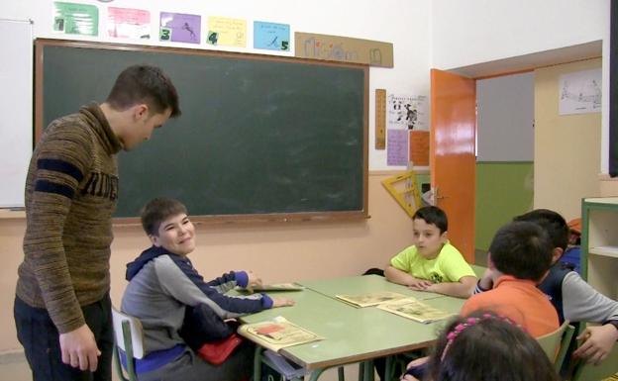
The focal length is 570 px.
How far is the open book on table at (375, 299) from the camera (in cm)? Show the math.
Endpoints: (340, 300), (406, 296)
Real size ~ 29.8 cm
Size in the image = sqrt((406 - 340)**2 + (300 - 296)**2) = 66 px
Depth = focal length * real size / size in the image = 570 * 29.8 / 66 = 257.4 cm
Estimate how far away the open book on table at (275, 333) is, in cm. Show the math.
Endpoints: (238, 329), (322, 338)
Real size ~ 29.8 cm
Size in the image = sqrt((322 - 238)**2 + (338 - 329)**2) = 84 px
Depth = focal length * real size / size in the image = 570 * 29.8 / 84 = 202.2 cm
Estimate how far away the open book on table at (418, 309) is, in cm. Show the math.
Endpoints: (377, 306), (450, 315)
Real size ~ 30.4 cm
Size in the image = sqrt((450 - 377)**2 + (315 - 306)**2) = 74 px
Depth = focal length * real size / size in the image = 570 * 30.4 / 74 = 234.2 cm
